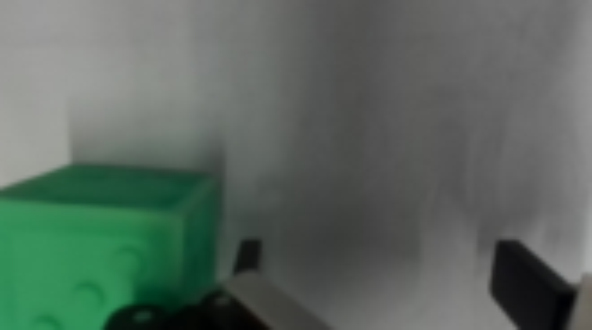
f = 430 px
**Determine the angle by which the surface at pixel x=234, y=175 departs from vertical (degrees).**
~90°

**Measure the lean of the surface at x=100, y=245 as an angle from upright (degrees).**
~87°

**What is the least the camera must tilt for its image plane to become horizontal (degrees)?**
~8°

